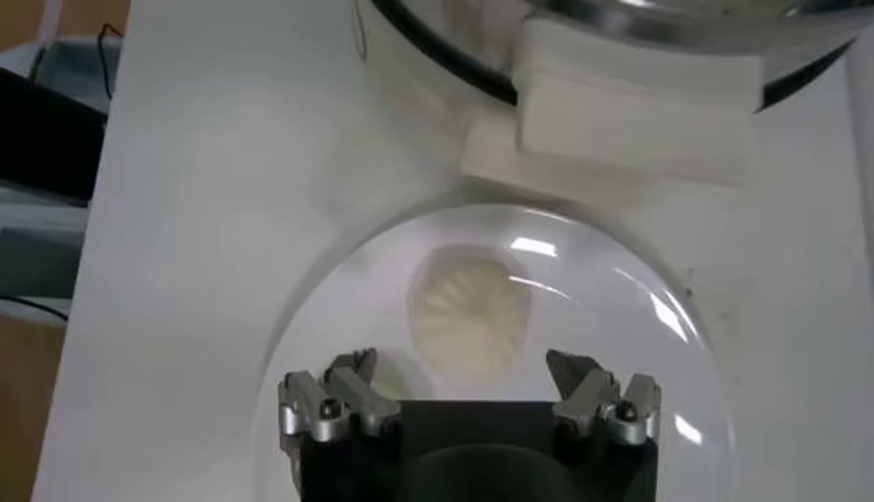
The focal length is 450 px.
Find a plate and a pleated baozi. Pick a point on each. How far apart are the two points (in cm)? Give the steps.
Plate: at (620, 341), depth ≈ 32.2 cm
Pleated baozi: at (471, 314), depth ≈ 32.2 cm
Offset across the image ≈ 10.8 cm
Depth offset = 32.2 - 32.2 = 0.0 cm
Straight-line distance = sqrt(offset across the image^2 + depth offset^2) = sqrt(10.8^2 + 0.0^2) = 10.8 cm
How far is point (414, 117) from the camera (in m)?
0.350
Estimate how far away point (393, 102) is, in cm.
35.1
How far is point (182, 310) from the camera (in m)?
0.315
